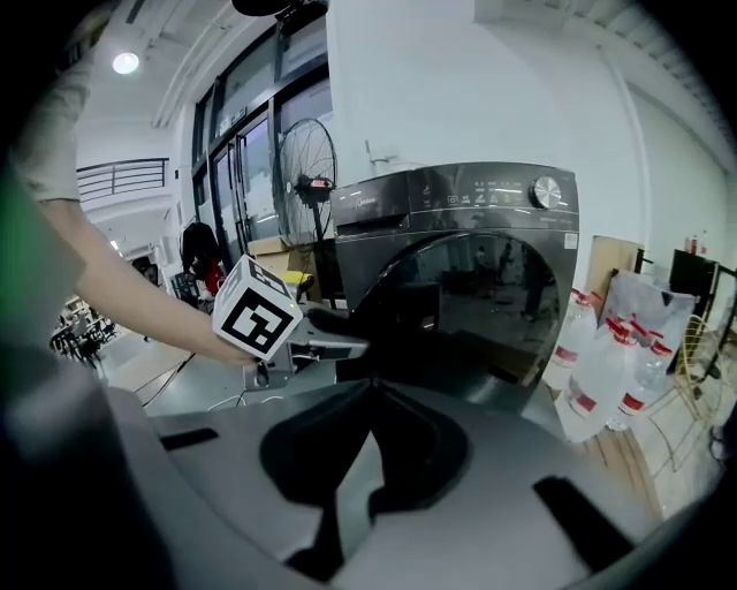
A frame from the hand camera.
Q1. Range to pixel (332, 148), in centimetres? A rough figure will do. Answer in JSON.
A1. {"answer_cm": 105}

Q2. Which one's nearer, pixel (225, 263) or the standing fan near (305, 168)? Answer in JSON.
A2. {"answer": "standing fan near (305, 168)"}

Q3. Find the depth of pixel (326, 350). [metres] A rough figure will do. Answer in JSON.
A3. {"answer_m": 0.21}

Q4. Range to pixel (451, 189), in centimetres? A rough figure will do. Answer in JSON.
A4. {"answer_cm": 30}

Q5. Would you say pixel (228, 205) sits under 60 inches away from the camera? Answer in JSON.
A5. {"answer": false}

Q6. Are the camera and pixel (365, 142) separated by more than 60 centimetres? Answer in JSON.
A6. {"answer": true}

